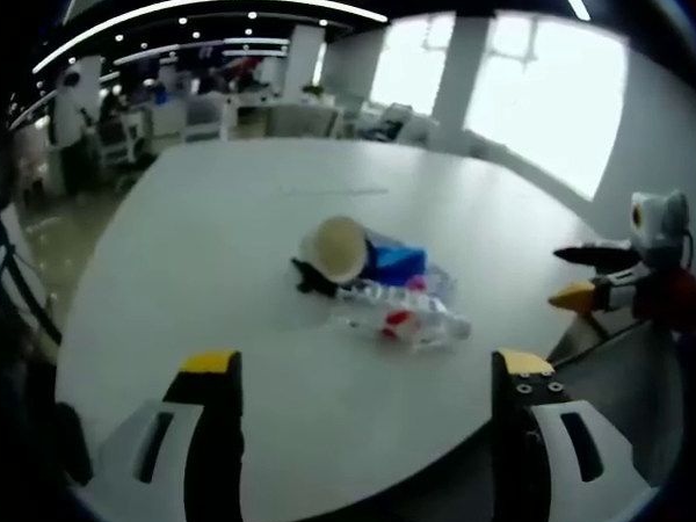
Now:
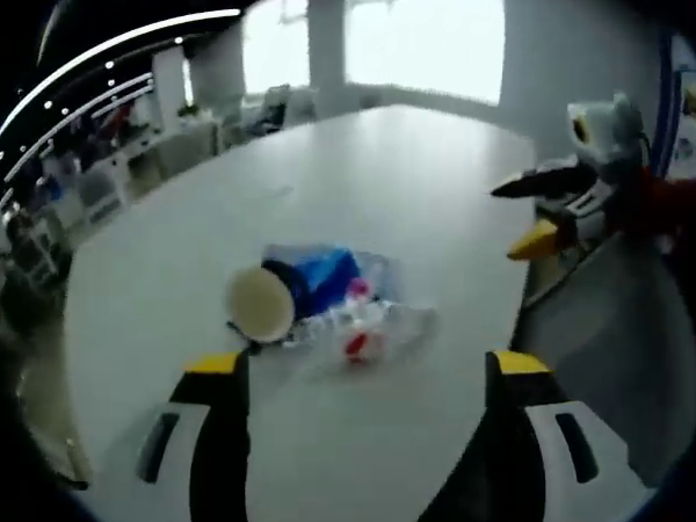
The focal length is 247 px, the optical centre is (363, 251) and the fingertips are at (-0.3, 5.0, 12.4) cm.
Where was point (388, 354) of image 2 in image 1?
[419, 344]
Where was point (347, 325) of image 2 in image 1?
[398, 300]
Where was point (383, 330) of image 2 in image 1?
[425, 318]
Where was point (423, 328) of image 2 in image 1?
[458, 337]
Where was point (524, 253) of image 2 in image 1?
[563, 301]
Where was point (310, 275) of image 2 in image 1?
[381, 255]
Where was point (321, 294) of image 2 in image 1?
[386, 272]
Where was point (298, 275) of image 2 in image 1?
[373, 249]
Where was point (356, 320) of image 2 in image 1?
[406, 301]
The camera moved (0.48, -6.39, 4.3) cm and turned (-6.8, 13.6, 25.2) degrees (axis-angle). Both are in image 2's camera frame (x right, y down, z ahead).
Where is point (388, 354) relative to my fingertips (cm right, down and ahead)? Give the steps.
Match in image 1: (419, 344)
Lens distortion: small
Without the rotation = (419, 344) rotated by (6.8, -13.6, -25.2) degrees = (386, 292)
Shift in y = 292 - 354 = -62 px
Pixels from centre = 292 - 251 = 41 px
Depth = (focal length · move down - pixels from centre · move ahead) / shift = (247 · (-6.39) - 41 · 4.3) / (-62) = (-1578.33 - 176.3) / (-62) = -1754.63 / (-62) = 28.3 cm
Right of the camera ≈ 3.0 cm
Down from the camera ≈ 12.7 cm
From the fingertips = (right, down, depth) - fingertips = (3.0, 12.7, 28.3) - (-0.3, 5.0, 12.4) = (3.3, 7.7, 15.9) cm
Between the fingers? no
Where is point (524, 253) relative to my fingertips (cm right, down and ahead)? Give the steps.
Match in image 1: (563, 301)
Lens distortion: too large to triangulate
Estimated depth ≈ 20.3 cm
Right of the camera ≈ 15.7 cm
Down from the camera ≈ 0.2 cm
From the fingertips = (right, down, depth) - fingertips = (15.7, 0.2, 20.3) - (-0.3, 5.0, 12.4) = (16.0, -4.8, 7.9) cm
Between the fingers? no
